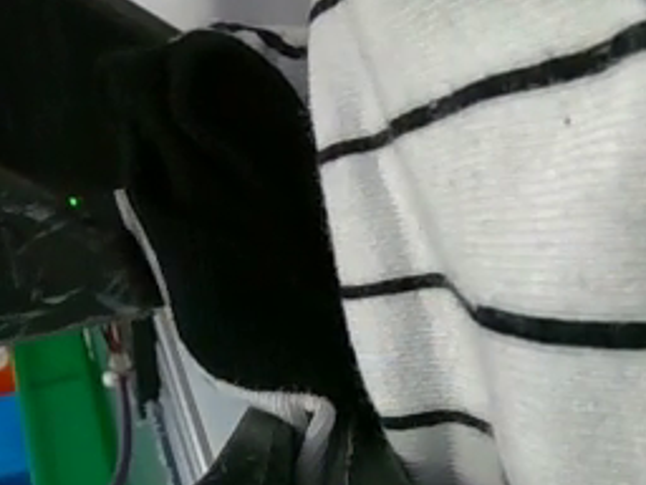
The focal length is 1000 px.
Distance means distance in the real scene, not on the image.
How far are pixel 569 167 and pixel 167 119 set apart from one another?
2.76 inches

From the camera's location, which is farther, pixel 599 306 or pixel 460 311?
pixel 460 311

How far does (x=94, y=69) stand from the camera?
0.183 m

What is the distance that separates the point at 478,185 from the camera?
87 mm

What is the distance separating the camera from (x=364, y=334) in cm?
11.7

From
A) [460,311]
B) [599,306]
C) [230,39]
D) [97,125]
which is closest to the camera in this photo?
[599,306]

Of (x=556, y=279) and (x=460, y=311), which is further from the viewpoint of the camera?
(x=460, y=311)

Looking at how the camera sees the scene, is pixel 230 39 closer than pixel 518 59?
No

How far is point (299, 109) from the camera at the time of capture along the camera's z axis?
130 mm

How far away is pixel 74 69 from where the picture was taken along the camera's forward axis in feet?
0.609

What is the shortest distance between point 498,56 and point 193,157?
0.199 feet

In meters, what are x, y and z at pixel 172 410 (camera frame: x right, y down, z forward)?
(-0.065, 0.073, 0.433)

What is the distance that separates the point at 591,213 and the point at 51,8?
5.28 inches

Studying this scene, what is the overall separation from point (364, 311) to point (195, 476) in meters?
0.298

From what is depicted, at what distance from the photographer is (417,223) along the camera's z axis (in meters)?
0.105

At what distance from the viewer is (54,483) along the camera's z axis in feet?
2.663

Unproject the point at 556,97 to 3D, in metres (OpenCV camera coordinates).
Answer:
(0.018, -0.011, 0.076)

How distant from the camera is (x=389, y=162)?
10.8cm

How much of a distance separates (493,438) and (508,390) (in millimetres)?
12

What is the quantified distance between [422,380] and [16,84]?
0.382 ft

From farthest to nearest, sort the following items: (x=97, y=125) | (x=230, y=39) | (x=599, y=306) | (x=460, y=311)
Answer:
(x=97, y=125), (x=230, y=39), (x=460, y=311), (x=599, y=306)

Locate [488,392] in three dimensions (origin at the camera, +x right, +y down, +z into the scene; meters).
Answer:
(0.016, 0.015, 0.097)

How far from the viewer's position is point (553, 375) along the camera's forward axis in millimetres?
82
